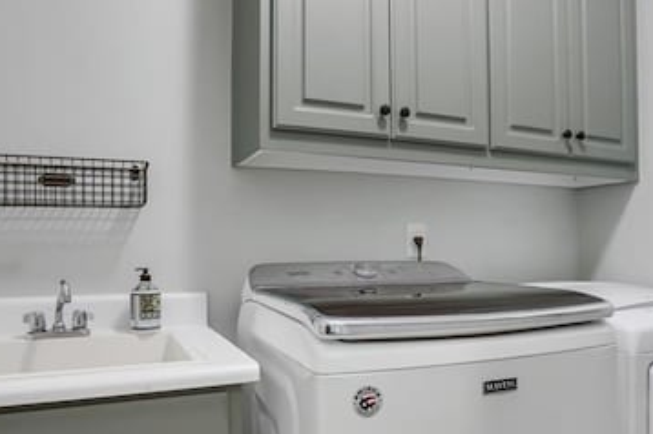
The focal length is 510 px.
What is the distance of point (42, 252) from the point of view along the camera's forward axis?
1.55 metres

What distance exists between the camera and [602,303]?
125cm

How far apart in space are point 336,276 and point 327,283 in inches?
2.3

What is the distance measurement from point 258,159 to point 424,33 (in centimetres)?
66

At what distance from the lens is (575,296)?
1.29 metres

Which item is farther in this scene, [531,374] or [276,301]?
[276,301]

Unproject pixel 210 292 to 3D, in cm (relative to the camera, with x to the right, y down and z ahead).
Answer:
(-38, 26, 170)

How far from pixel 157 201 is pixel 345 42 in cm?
77

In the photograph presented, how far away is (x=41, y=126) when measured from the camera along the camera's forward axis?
1.58 metres

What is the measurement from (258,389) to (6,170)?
952mm

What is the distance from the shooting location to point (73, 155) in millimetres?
1598

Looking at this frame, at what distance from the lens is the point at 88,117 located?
64.0 inches

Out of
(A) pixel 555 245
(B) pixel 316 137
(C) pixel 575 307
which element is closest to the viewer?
(C) pixel 575 307

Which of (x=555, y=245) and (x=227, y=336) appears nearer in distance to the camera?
(x=227, y=336)

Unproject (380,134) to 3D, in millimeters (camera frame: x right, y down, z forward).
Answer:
(170, -249, 1562)

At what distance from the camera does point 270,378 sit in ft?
4.02

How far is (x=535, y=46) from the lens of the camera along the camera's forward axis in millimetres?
1809

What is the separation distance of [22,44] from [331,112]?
922mm

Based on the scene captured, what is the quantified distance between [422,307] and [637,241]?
1389 millimetres

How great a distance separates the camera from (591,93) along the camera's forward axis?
1.91m

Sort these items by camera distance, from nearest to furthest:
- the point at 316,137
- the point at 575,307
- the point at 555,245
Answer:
1. the point at 575,307
2. the point at 316,137
3. the point at 555,245

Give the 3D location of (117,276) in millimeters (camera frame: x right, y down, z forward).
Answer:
(-645, 190, 1608)

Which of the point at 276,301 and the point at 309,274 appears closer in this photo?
the point at 276,301
